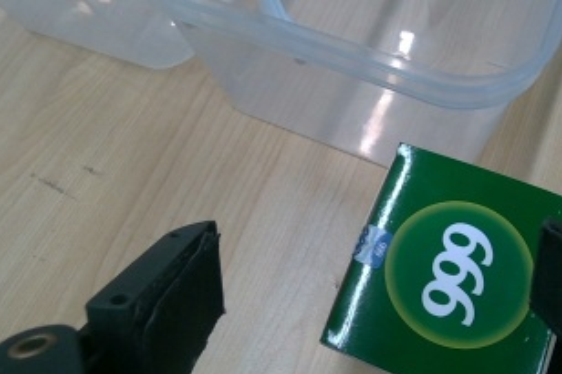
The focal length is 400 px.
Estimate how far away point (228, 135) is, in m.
0.26
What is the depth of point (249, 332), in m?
0.22
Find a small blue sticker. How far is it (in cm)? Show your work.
Location: (374, 241)
Endpoints: (366, 263), (379, 229)
Apparent size = sqrt((379 - 366)^2 + (263 - 229)^2) = 36 px
Physical size ≈ 1.4 cm
Distance from the camera = focal length * physical size / apparent size = 400 * 1.4 / 36 = 15.6 cm
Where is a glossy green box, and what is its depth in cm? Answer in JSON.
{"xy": [433, 318], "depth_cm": 14.2}
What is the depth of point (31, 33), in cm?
30.2
